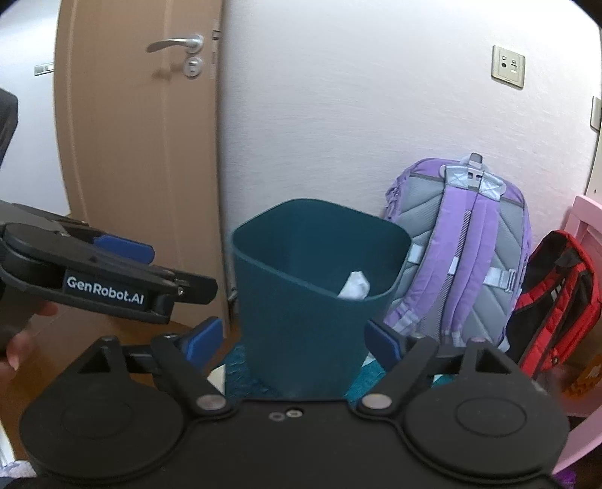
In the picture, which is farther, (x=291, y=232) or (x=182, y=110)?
(x=182, y=110)

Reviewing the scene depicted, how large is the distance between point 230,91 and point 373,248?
0.61 metres

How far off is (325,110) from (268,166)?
0.773ft

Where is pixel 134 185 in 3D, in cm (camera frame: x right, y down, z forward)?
(-50.6, -22.6, 77.0)

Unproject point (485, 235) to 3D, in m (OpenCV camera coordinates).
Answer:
(0.367, -0.040, 0.449)

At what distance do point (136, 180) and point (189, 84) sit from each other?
0.36 meters

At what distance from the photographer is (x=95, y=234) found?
0.17 metres

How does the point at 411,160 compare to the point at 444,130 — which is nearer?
the point at 444,130

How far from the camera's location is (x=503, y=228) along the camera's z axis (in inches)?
17.57

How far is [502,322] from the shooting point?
457mm

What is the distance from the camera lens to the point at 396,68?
1.649 ft

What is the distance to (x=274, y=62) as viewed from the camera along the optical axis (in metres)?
0.61

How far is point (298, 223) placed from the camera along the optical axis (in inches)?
19.66

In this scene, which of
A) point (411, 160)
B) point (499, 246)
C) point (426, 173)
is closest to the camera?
point (499, 246)

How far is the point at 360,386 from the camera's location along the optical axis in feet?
1.61

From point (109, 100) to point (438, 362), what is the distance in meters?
0.97

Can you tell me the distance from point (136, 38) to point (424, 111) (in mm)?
789

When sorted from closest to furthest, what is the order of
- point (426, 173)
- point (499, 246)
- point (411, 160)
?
point (499, 246), point (426, 173), point (411, 160)

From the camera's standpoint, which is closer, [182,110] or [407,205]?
[407,205]

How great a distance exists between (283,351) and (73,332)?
3.768 feet

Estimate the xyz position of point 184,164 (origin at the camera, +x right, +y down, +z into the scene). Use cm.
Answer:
(-29.6, -25.1, 69.5)

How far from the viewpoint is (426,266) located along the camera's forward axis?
1.588 feet

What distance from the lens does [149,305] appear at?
0.369 ft
